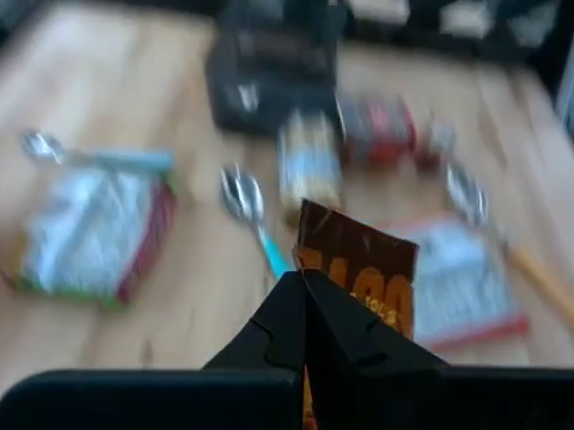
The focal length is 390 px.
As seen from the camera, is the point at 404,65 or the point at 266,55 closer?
the point at 266,55

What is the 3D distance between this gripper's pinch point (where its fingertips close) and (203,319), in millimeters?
217

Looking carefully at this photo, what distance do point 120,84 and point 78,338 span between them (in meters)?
0.313

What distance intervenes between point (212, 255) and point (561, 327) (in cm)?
31.4

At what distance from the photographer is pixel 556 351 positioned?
0.336 metres

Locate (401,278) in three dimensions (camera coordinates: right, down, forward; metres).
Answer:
(0.037, 0.021, 0.127)

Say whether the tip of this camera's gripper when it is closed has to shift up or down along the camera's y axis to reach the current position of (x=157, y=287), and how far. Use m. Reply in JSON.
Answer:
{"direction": "down", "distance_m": 0.040}

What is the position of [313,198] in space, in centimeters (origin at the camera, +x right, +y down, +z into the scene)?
(2.2, -1.3, 32.6)

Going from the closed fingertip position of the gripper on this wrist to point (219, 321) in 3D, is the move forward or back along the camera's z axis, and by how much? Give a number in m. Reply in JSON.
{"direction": "forward", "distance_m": 0.196}

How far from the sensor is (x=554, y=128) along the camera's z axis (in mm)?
535

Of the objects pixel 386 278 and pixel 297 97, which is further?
pixel 297 97

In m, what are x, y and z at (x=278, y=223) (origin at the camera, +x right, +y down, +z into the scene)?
(-0.009, 0.009, 0.372)

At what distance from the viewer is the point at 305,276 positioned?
0.332 feet

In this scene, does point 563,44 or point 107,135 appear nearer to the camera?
point 107,135

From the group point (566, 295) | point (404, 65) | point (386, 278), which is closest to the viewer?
point (386, 278)

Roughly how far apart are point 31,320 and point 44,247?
5.9 centimetres

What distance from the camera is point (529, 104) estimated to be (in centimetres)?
56.3

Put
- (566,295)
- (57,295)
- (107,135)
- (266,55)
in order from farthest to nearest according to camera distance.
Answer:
(266,55), (107,135), (566,295), (57,295)

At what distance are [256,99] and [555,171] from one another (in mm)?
369

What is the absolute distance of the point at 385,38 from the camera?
1.898ft

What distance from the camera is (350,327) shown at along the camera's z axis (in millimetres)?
72

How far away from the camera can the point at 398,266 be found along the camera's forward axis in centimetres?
12.7

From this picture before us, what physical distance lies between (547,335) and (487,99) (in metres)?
0.342

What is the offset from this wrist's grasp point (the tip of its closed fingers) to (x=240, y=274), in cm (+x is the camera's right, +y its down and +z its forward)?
(-4.4, 3.1, 22.5)

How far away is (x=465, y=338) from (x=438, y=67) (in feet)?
1.407

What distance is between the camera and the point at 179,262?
0.331m

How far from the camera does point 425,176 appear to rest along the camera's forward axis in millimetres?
440
